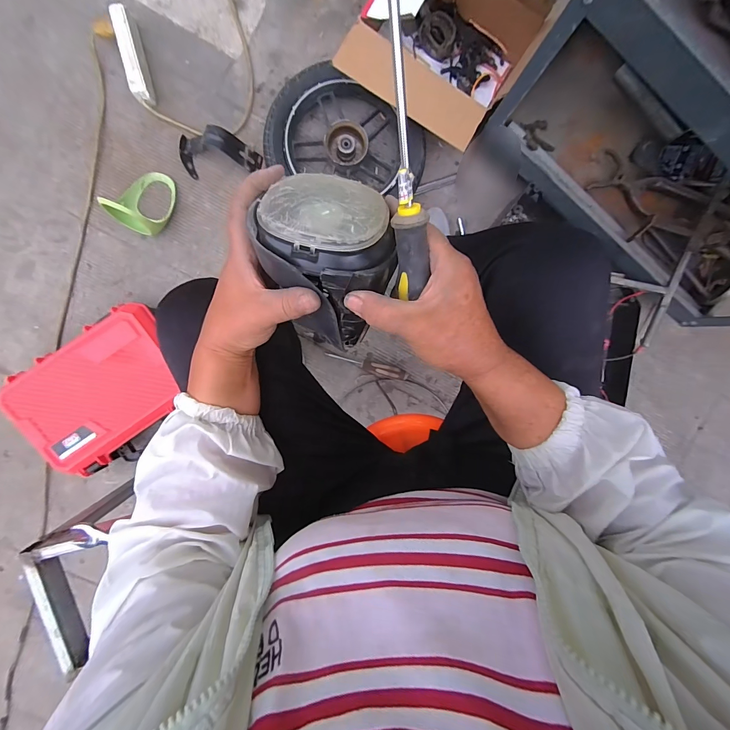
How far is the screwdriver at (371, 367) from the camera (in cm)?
85.1
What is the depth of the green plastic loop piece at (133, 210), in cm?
76.6
